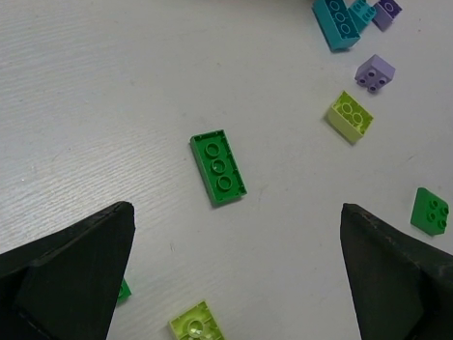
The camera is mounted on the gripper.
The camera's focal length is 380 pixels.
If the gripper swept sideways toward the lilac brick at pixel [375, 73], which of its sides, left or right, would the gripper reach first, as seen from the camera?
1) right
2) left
2
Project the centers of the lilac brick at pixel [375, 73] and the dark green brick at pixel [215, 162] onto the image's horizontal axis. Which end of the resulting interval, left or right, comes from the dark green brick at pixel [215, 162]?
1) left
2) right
1
